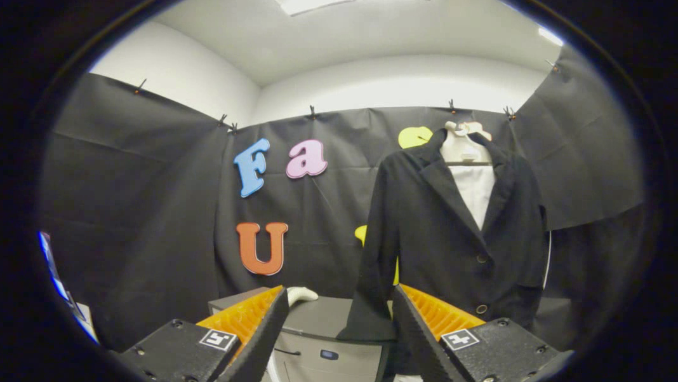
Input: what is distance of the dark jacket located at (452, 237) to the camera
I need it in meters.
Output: Around 0.333 meters.
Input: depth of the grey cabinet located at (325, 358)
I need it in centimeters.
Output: The depth is 30.2 centimeters.
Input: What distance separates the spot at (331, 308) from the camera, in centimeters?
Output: The spot at (331, 308) sits about 51.6 centimeters away.
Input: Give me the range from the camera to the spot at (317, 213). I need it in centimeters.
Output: The camera is 90.3 centimeters from the spot at (317, 213).
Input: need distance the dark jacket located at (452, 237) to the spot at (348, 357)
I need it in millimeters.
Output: About 368 millimeters apart.
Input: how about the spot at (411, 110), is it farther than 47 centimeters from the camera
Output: yes
